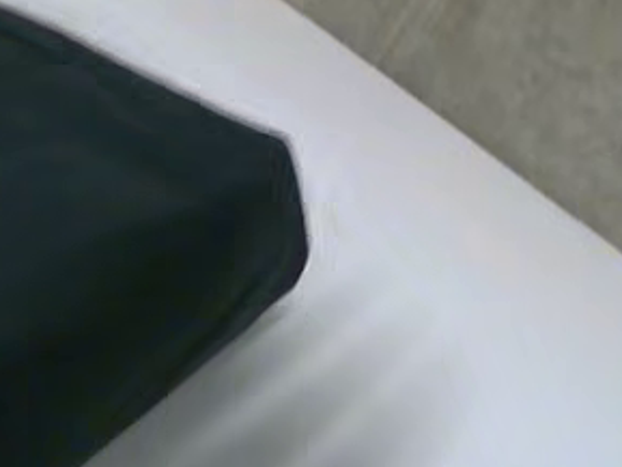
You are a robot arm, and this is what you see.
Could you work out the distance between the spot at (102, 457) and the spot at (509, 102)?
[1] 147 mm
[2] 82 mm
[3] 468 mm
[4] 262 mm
[3] 468 mm
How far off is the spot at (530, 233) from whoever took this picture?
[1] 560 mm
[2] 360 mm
[1] 560 mm
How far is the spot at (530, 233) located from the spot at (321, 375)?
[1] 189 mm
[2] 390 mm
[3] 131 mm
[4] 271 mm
[4] 271 mm
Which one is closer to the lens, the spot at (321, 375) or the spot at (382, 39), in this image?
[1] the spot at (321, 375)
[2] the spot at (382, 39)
[1] the spot at (321, 375)
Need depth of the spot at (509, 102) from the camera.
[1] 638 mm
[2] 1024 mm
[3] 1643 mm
[1] 638 mm
